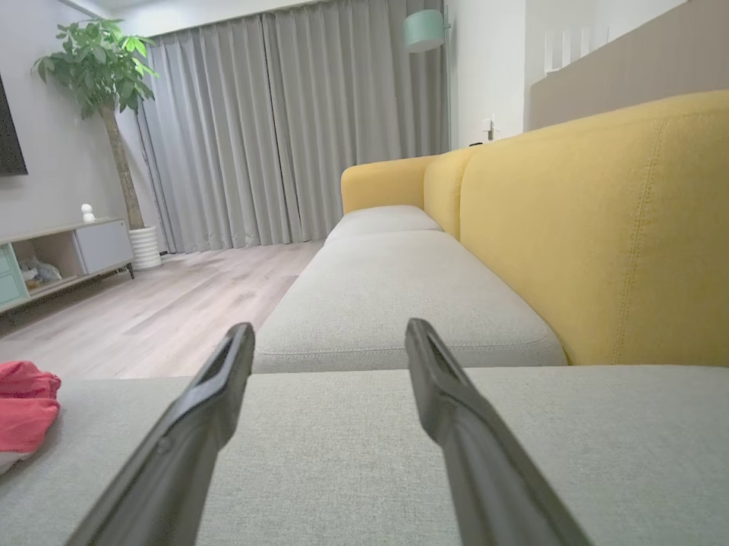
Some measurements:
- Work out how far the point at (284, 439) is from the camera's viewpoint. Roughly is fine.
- ~34cm
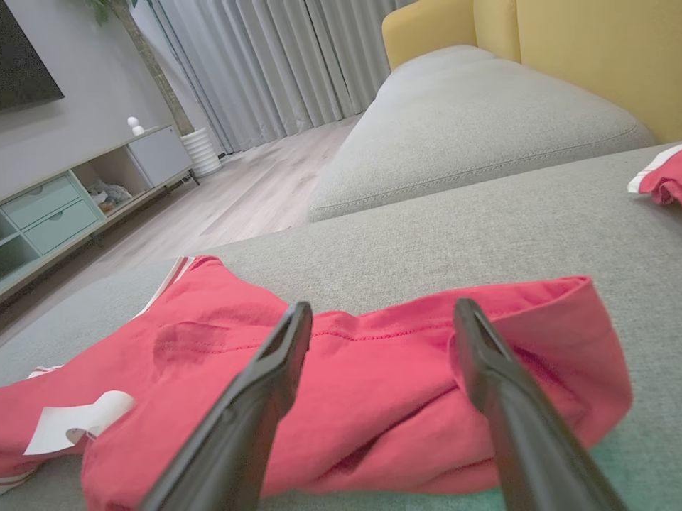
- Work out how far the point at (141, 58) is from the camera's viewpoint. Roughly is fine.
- ~322cm
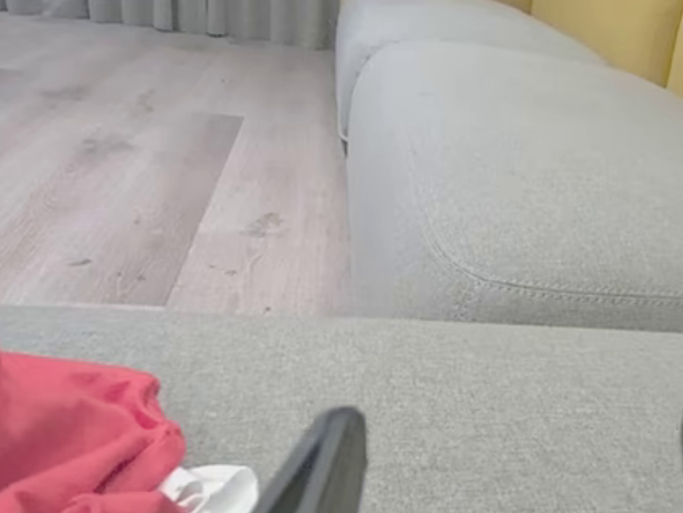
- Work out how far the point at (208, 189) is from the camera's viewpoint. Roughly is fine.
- ~174cm
